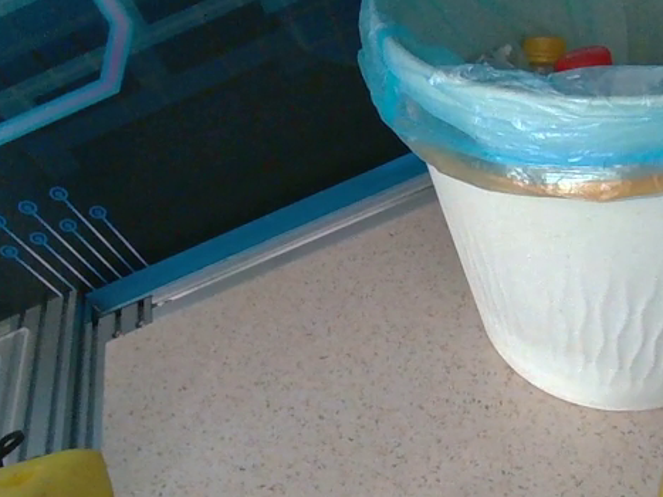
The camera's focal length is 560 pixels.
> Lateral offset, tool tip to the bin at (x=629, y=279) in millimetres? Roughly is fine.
right 120
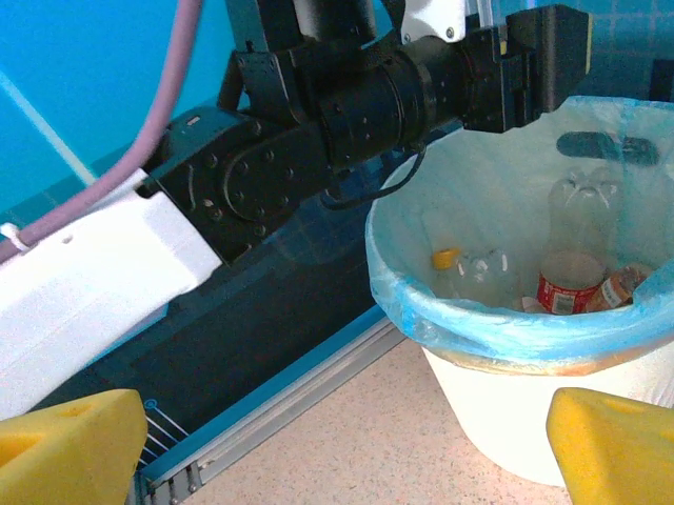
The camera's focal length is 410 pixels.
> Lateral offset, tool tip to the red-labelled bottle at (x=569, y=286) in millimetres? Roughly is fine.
right 246
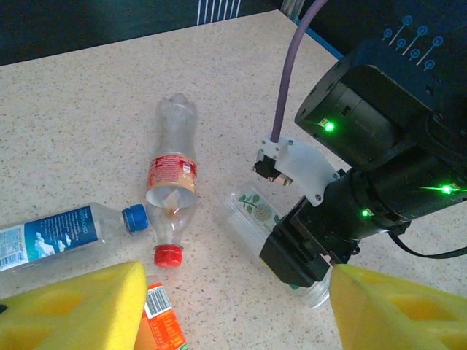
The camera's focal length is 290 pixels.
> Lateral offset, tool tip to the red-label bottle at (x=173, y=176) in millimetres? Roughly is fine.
left 77
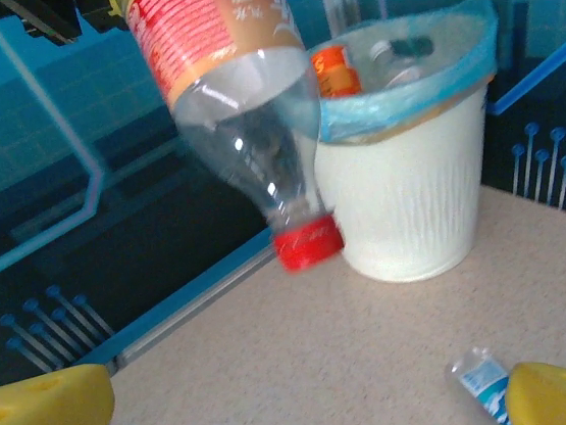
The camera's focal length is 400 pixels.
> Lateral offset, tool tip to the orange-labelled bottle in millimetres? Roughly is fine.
right 35
